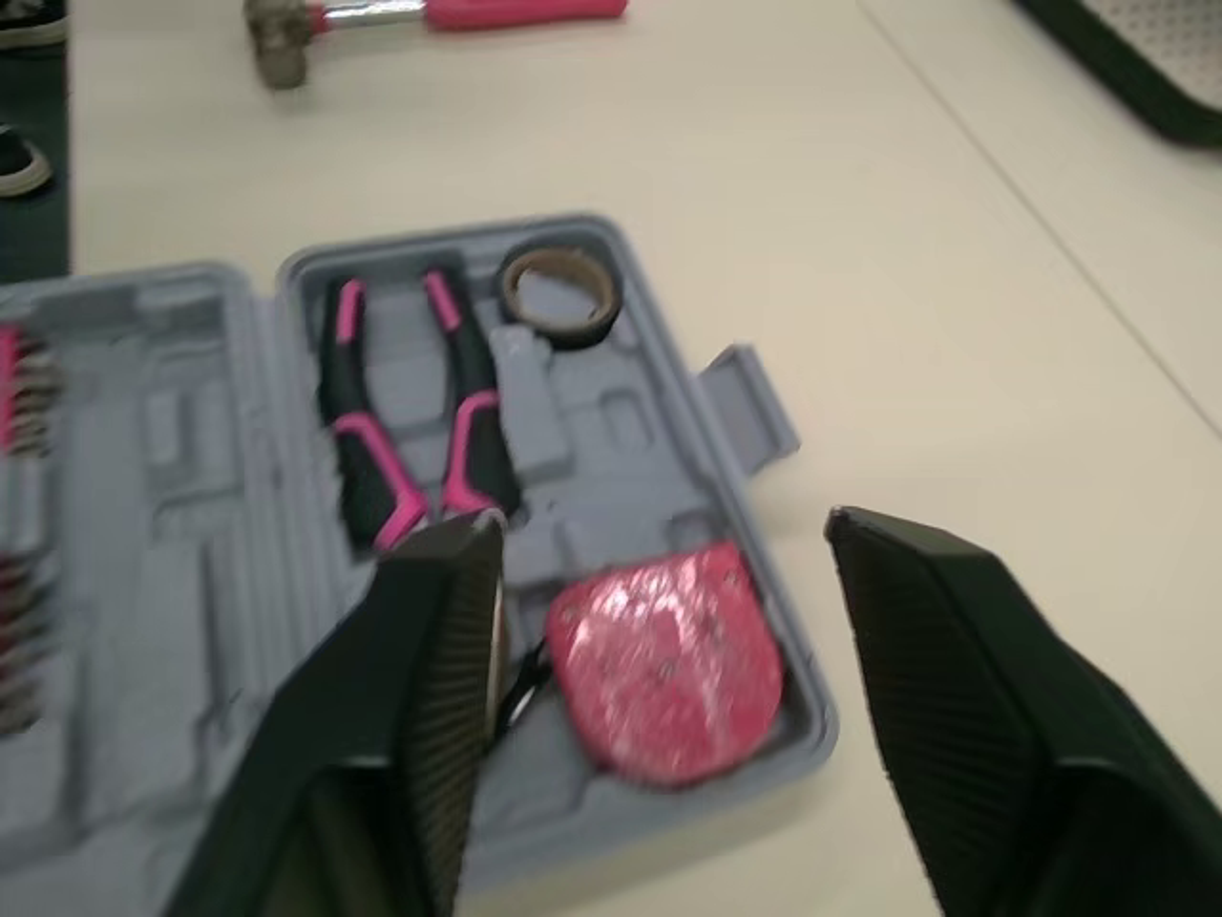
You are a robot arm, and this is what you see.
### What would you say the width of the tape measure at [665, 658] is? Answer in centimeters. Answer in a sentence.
The width across the tape measure at [665, 658] works out to 6.0 centimeters.

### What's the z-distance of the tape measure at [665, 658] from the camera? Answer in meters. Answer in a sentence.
The distance between the lens and the tape measure at [665, 658] is 0.199 meters.

